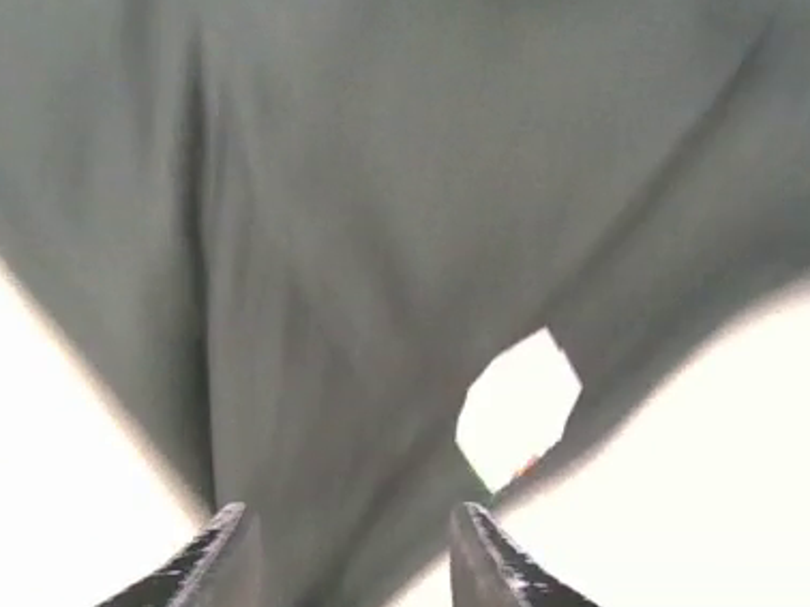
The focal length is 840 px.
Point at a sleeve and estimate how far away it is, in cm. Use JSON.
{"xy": [13, 31], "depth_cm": 25.1}
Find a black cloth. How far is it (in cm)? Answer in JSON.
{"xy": [298, 149], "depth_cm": 25.2}
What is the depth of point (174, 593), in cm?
10.2
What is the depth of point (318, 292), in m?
0.259
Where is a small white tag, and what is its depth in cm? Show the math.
Pixel: (517, 406)
Endpoints: (462, 450), (572, 368)
Size in pixels = √((572 − 462)² + (450 − 368)²) = 137 px
Actual size ≈ 4.2 cm
Distance from the camera = focal length × actual size / size in pixels = 840 × 4.2 / 137 = 25.8 cm
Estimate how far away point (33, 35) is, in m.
0.251
